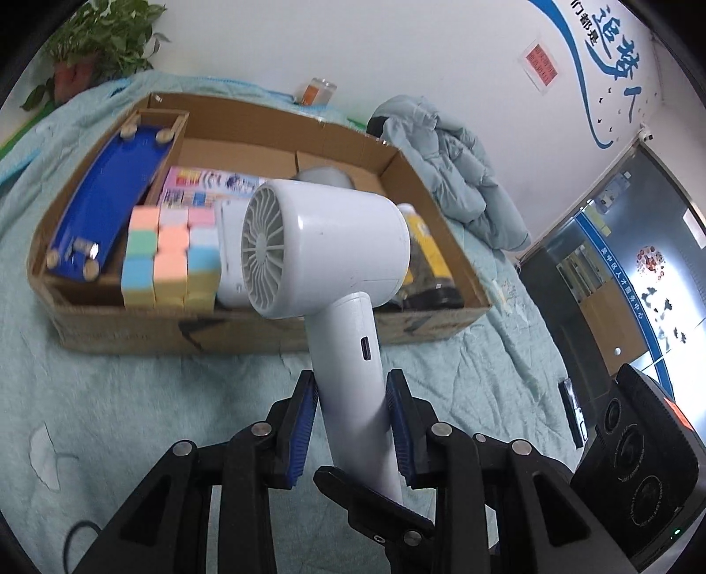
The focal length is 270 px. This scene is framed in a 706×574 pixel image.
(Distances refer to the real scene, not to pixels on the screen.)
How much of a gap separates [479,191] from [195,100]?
66.0cm

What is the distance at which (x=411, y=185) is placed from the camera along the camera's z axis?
1.446 ft

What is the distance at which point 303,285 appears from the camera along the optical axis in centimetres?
9.6

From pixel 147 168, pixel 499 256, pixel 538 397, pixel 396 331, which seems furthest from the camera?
pixel 499 256

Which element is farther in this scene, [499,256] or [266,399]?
[499,256]

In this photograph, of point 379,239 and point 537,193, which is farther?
point 537,193

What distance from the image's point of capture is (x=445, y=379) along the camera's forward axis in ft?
1.056

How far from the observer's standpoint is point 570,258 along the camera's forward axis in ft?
6.419

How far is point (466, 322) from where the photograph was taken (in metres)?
0.325

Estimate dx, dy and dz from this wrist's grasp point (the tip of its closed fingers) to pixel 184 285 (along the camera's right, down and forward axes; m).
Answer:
(-0.096, -0.047, 0.003)

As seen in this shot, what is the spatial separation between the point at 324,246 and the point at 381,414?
72 millimetres

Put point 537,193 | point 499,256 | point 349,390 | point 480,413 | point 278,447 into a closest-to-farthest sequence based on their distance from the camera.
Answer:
1. point 278,447
2. point 349,390
3. point 480,413
4. point 499,256
5. point 537,193

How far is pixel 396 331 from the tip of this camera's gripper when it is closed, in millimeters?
146

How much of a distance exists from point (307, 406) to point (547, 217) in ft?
8.665

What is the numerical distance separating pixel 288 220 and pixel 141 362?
0.615ft

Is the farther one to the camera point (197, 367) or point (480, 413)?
point (480, 413)

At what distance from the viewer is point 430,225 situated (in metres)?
0.402

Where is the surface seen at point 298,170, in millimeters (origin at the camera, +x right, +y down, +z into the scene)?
(-91, -226, 404)

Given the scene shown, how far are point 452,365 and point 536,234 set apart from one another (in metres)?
2.513

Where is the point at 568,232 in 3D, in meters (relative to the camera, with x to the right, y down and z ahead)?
(2.086, -0.725, 1.943)

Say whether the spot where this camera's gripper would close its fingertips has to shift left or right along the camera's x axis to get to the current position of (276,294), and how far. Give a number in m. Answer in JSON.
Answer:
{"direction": "left", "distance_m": 0.028}

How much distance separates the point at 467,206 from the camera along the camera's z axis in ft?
1.921

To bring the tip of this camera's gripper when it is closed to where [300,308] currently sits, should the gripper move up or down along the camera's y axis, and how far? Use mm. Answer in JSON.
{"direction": "up", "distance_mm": 34}

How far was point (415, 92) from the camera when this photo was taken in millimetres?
814

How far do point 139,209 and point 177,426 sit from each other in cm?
16.0

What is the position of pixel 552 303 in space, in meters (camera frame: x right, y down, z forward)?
(1.968, -0.030, 2.161)

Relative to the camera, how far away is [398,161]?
0.471 metres
